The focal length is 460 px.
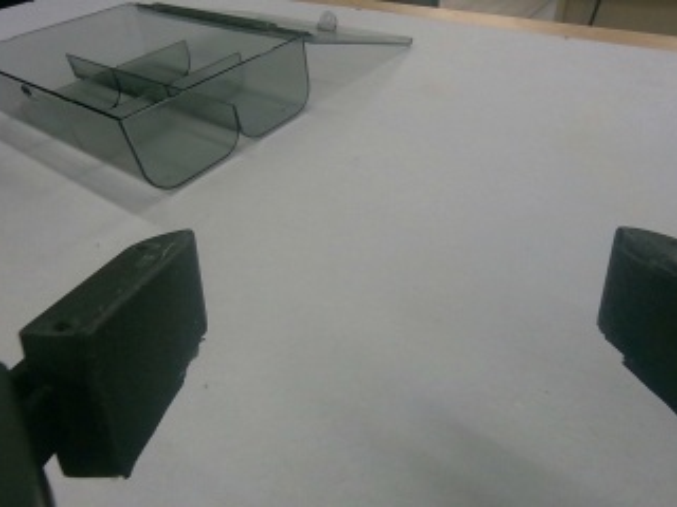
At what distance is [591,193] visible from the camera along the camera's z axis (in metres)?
0.206

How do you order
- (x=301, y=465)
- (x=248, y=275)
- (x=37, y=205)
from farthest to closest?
(x=37, y=205) > (x=248, y=275) > (x=301, y=465)

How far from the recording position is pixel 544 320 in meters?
0.156

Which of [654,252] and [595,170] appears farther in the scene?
[595,170]

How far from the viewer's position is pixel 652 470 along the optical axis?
0.115m

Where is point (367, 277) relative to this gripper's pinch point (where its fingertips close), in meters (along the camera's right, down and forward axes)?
(-0.005, 0.003, 0.070)

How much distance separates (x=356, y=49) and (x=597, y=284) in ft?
0.932

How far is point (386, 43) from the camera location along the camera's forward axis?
1.228ft

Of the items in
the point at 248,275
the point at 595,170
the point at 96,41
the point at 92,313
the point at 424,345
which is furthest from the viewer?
the point at 96,41

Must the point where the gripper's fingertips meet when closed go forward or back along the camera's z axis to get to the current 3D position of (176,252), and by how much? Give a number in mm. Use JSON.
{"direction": "back", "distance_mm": 39}

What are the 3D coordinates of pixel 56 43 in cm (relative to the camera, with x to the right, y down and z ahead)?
(-19.8, -14.8, 33.5)

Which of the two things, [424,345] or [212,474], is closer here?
[212,474]

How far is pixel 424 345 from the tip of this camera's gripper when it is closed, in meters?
0.051

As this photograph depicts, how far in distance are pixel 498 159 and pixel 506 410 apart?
14.4 centimetres

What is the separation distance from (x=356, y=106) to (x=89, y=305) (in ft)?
0.849

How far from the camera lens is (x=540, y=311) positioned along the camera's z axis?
159 millimetres

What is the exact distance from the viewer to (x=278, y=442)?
13.5 centimetres

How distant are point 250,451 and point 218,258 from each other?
0.089 meters

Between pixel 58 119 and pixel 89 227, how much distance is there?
73mm

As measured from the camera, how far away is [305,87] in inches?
11.36

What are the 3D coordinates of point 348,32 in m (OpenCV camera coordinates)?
(0.009, -0.194, 0.402)

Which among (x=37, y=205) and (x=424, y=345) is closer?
(x=424, y=345)

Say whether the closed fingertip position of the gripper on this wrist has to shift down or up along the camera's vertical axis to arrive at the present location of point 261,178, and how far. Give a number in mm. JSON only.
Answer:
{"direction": "up", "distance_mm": 46}

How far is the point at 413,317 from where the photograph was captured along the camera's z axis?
0.164 m

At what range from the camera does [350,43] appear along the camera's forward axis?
14.82 inches

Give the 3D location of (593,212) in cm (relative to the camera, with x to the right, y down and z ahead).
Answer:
(11.3, -1.8, 19.6)

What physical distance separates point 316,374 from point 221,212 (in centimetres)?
10.6
